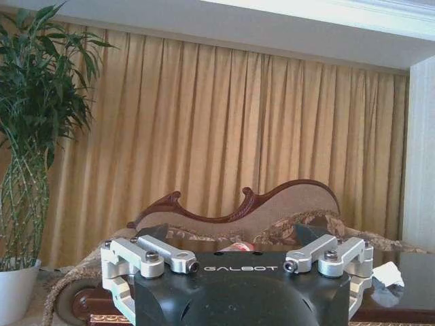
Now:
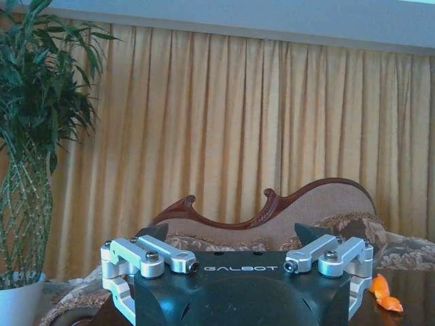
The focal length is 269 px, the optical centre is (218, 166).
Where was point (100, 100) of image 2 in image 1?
[95, 101]
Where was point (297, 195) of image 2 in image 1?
[271, 194]
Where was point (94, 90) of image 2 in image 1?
[90, 92]
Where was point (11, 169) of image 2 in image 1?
[12, 163]
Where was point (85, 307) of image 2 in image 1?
[89, 278]
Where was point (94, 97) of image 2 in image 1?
[89, 99]
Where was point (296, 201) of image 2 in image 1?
[270, 199]
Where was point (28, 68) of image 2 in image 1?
[32, 72]
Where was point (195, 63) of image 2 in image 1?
[184, 70]
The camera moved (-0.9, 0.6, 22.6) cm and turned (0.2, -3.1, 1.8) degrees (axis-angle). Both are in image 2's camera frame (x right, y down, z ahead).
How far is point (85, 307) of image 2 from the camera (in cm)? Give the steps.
In image 1: (89, 278)
Lens distortion: small
With the camera's turn undone = (89, 278) rotated by (-0.2, 3.1, -1.8) degrees = (110, 280)
Disparity in y = 280 − 307 = -27 px
Pixels from centre = 280 − 166 = 114 px
Depth = (focal length × move down − pixels from centre × move ahead) ÷ disparity = (269 × 0.6 − 114 × 22.6) ÷ (-27) = (161.4 − 2576.4) ÷ (-27) = -2415 ÷ (-27) = 89.4 cm
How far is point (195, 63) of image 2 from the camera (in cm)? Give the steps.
In image 1: (184, 70)
Lens distortion: small
With the camera's turn undone = (184, 70) rotated by (-0.2, 3.1, -1.8) degrees = (196, 72)
Disparity in y = 72 − 63 = 9 px, too small to triangulate
Depth ≈ 242.9 cm
